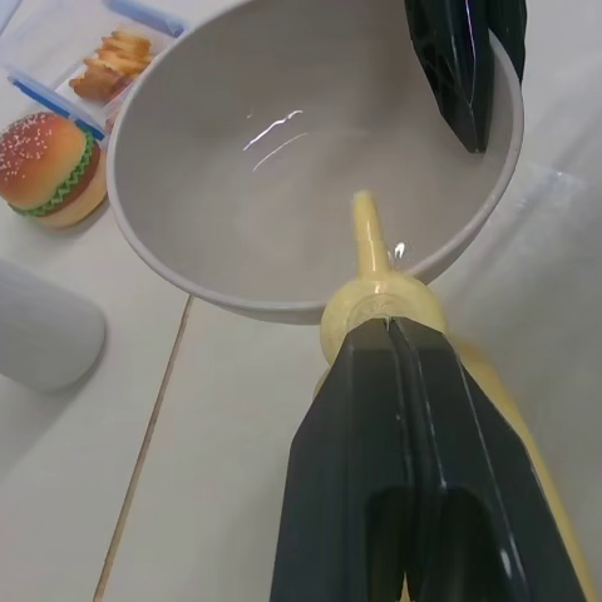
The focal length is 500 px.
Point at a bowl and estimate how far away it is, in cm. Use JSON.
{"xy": [289, 105], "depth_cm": 19.4}
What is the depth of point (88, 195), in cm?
41.6
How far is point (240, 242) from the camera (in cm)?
17.9
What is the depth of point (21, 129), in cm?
39.6
